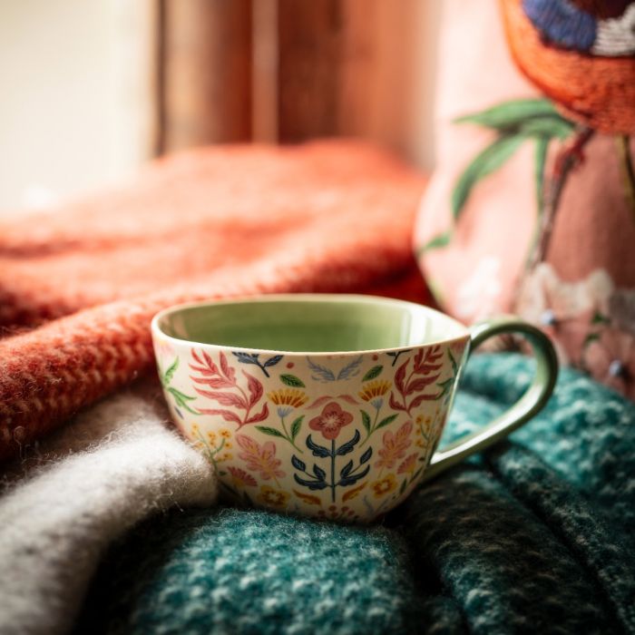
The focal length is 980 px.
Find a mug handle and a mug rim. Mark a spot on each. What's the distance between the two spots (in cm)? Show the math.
Mug handle: pixel (518, 407), depth ≈ 36.6 cm
Mug rim: pixel (306, 298), depth ≈ 39.6 cm
Difference in the image plane ≈ 9.0 cm
Depth difference = 39.6 − 36.6 = 3.0 cm
Distance = √(difference in the image plane² + depth difference²) = √(9.0² + 3.0²) = 9.5 cm
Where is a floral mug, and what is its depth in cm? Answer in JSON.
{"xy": [328, 395], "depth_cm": 31.0}
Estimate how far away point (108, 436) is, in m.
0.329
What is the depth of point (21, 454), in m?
0.319
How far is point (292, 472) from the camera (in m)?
0.320
